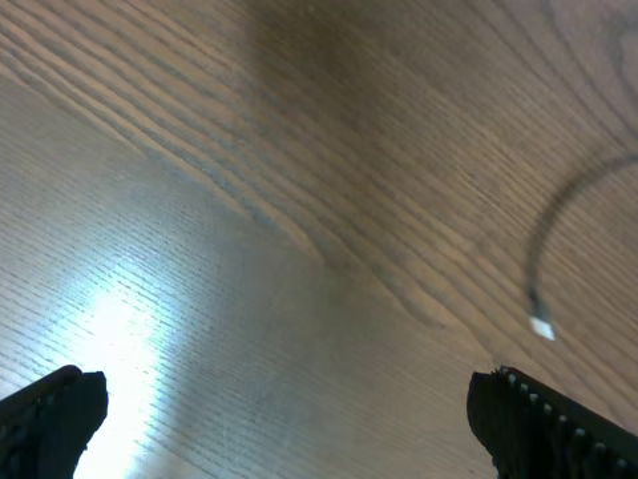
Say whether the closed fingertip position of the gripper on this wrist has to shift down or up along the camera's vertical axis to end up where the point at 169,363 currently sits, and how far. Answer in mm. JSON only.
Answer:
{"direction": "down", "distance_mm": 53}

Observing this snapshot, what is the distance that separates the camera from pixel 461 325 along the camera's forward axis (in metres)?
0.338

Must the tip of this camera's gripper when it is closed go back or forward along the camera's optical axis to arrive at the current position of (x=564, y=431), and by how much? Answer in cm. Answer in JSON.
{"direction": "back", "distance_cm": 2.0}

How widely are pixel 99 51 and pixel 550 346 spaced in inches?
15.44

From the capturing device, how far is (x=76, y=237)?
266 mm

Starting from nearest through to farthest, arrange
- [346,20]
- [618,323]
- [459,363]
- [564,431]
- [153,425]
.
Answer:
[564,431]
[346,20]
[153,425]
[459,363]
[618,323]

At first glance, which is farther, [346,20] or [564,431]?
[346,20]

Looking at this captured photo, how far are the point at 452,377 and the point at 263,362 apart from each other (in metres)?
0.150

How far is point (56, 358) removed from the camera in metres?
0.277

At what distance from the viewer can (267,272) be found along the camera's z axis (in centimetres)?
29.8

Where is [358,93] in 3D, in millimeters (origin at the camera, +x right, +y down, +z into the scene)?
(25, -97, 289)

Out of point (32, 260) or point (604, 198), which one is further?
point (604, 198)

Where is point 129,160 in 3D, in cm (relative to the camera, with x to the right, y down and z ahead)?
(-12.0, -5.0, 26.5)

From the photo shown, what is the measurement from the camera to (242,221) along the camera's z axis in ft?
0.943

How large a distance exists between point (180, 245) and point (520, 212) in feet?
0.813

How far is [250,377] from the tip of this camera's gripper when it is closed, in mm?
228

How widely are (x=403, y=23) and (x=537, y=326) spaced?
25.1 cm

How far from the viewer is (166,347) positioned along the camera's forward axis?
29.2cm

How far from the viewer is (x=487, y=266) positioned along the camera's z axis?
333mm

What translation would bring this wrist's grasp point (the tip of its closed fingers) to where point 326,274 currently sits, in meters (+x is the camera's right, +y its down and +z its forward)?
(0.012, -0.009, 0.212)

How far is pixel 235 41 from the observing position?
0.266m

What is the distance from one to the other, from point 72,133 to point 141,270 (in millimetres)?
95

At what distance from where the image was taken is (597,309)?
0.363 metres

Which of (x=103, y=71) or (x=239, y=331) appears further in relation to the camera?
(x=239, y=331)

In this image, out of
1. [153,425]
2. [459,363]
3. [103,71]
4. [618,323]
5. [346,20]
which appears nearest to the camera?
[103,71]

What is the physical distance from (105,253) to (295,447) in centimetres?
20.0

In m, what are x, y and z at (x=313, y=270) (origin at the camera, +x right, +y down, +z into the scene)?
(-0.005, 0.022, 0.304)
